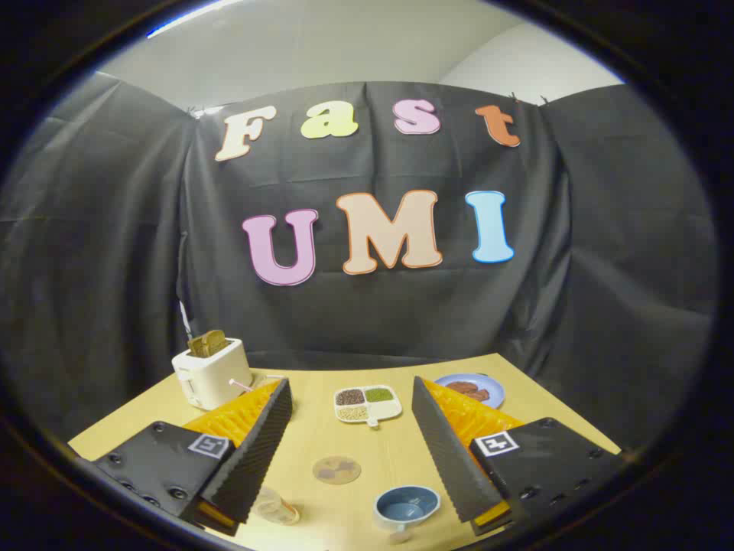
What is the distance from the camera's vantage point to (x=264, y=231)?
0.821m

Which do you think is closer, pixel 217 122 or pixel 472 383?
pixel 472 383

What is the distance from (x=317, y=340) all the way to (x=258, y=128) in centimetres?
100.9

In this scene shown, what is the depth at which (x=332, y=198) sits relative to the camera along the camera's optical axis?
31.96 inches

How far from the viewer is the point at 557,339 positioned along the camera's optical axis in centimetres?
86.2

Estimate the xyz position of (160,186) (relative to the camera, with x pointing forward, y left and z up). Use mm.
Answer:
(741, 887, 461)

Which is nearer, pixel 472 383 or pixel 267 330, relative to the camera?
pixel 472 383

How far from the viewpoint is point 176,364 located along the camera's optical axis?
0.418 metres

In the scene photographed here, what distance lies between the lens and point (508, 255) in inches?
33.35

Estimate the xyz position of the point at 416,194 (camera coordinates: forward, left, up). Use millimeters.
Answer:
(814, -171, 320)

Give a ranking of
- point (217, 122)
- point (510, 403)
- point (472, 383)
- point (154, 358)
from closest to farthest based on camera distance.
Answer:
point (510, 403) → point (472, 383) → point (154, 358) → point (217, 122)

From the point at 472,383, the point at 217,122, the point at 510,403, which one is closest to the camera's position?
the point at 510,403

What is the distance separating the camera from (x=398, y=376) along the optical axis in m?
0.653

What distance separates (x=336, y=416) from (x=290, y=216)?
2.334 feet

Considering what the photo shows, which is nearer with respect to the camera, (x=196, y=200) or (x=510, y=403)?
(x=510, y=403)

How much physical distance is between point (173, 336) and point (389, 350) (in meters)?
0.887

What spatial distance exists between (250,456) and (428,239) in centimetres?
83.6

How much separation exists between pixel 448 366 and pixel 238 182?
1.044m

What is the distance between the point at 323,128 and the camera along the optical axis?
78.6cm

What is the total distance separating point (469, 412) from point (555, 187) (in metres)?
1.209

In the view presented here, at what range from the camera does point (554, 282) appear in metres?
0.857

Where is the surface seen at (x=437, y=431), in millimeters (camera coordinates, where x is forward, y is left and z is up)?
(89, -33, -81)

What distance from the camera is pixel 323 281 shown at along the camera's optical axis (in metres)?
0.836
